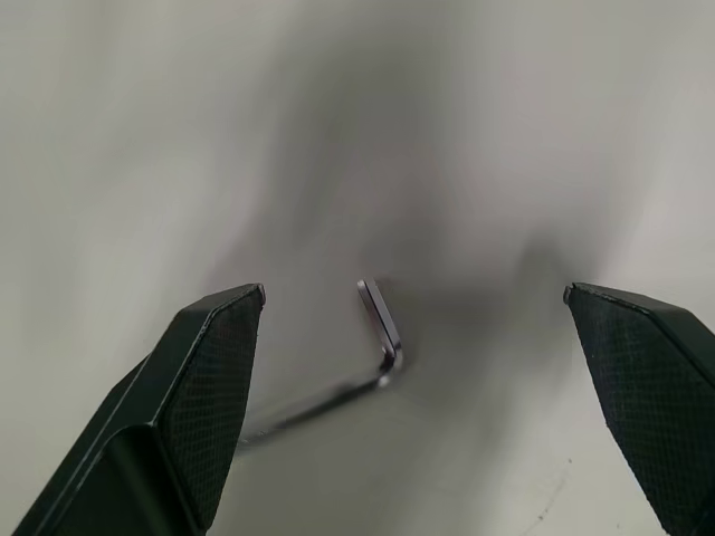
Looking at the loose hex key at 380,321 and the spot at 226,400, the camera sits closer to the spot at 226,400.
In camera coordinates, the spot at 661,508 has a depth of 69 millimetres.
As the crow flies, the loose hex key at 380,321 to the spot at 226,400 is 48 millimetres.
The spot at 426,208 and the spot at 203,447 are 77 millimetres apart.
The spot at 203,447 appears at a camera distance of 66 millimetres.
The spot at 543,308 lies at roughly 109 millimetres from the camera.
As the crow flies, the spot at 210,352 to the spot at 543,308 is 80 millimetres.
